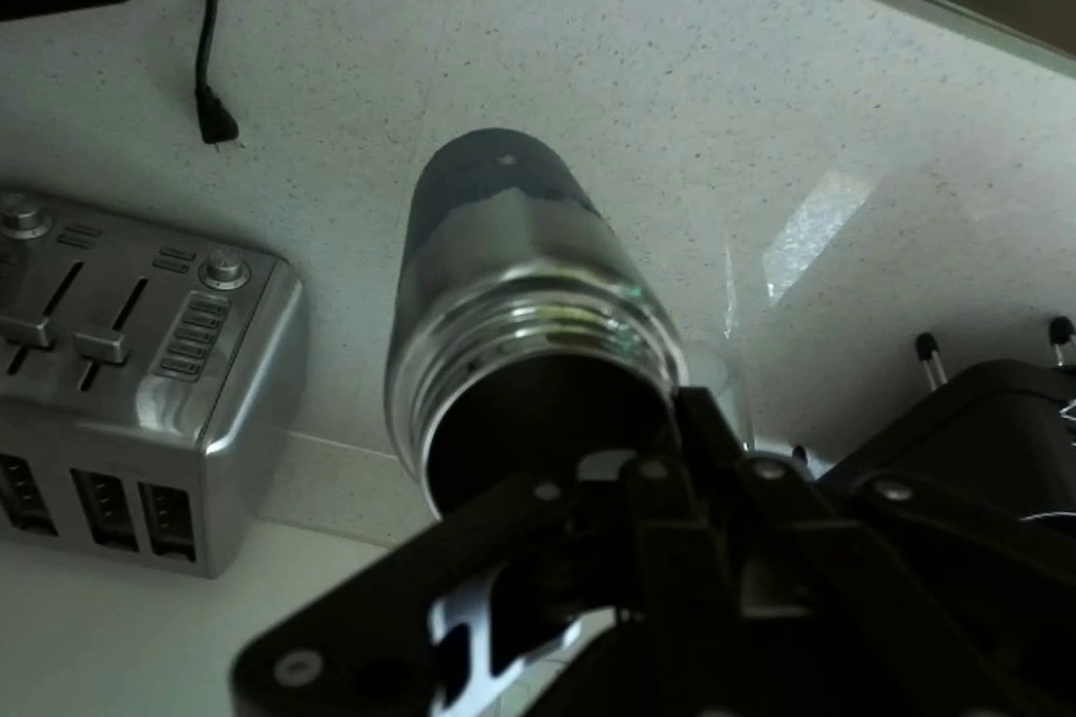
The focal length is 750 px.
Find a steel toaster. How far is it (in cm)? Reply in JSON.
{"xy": [67, 356], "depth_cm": 51.0}
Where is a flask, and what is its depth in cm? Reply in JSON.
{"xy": [510, 234], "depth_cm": 17.3}
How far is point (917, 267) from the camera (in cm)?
60.3
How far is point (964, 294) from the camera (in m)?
0.62
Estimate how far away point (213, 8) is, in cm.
46.7
